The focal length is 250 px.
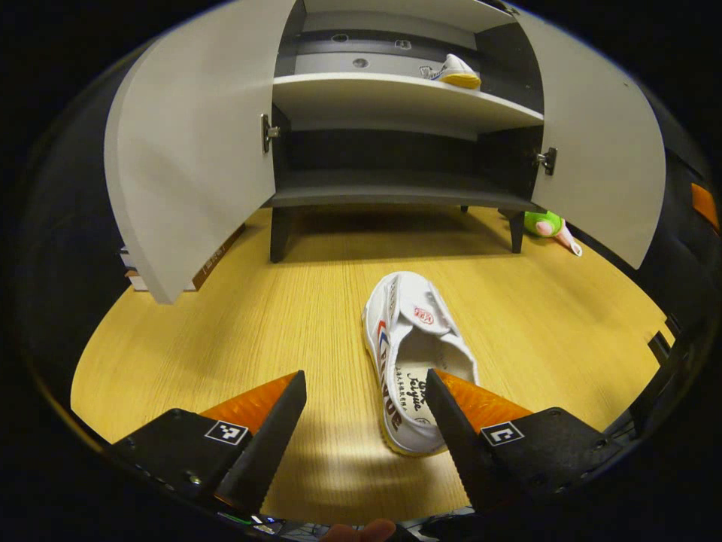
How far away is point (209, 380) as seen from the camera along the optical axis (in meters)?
0.199

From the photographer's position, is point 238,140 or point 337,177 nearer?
point 238,140

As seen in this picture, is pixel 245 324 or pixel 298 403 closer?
pixel 298 403

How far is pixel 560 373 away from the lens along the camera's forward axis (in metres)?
0.189

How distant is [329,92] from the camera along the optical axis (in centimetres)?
25.3

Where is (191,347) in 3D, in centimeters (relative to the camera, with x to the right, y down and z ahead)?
(-21.4, 10.7, 23.2)

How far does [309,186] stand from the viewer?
1.129 ft

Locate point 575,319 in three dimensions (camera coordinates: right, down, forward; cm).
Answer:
(34.1, 8.8, 26.3)

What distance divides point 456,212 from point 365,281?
1.356 feet

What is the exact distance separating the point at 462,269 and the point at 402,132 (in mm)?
371

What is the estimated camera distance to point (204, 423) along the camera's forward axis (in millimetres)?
66

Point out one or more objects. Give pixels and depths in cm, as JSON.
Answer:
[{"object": "wooden floor", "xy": [271, 316], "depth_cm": 28.7}, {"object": "shoe cabinet", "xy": [406, 197], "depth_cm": 31.2}]

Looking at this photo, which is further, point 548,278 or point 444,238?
point 444,238

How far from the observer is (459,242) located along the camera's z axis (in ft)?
1.499

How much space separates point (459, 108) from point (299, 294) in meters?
0.424

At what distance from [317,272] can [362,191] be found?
0.154 m

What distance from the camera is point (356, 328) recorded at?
10.87 inches

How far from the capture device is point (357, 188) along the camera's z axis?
0.328 meters
